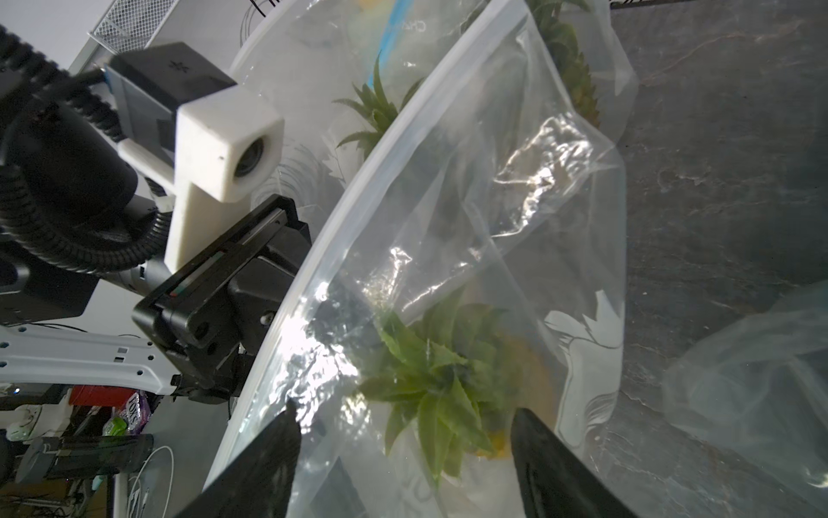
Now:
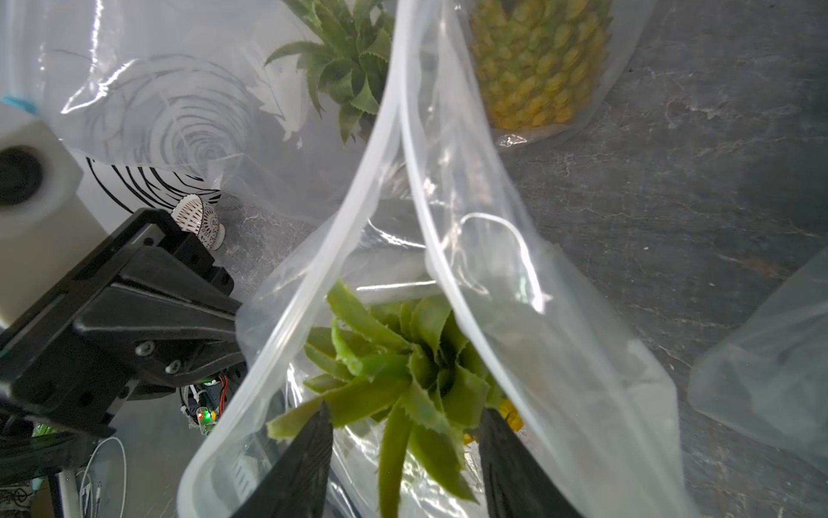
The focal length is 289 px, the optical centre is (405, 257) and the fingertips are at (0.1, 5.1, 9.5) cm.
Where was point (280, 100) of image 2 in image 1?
[343, 167]
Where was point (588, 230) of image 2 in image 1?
[593, 276]
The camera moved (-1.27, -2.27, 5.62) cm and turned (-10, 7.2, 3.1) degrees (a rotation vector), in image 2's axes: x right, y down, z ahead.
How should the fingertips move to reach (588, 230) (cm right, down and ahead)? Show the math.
Match in image 1: (593, 276)
Lens distortion: small
Without the rotation = (593, 276) rotated by (10, -7.2, -3.1) degrees = (545, 217)
Shift in x = 545 - 588 = -43 px
Pixels from centre = 545 - 405 = 140 px
Depth = (focal length × move right - pixels from centre × move ahead) / shift = (289 × (-1.27) - 140 × 5.62) / (-43) = (-367.03 - 786.8) / (-43) = -1153.83 / (-43) = 26.8 cm
Right of the camera = (x - centre x) × depth / focal length = (588 - 405) × 26.8 / 289 = 17.0 cm
Down from the camera = (y - centre y) × depth / focal length = (230 - 257) × 26.8 / 289 = -2.5 cm
From the fingertips = (right, down, depth) - fingertips = (17.0, -2.5, 26.8) - (0.1, 5.1, 9.5) = (16.9, -7.6, 17.3) cm
Between the fingers? no
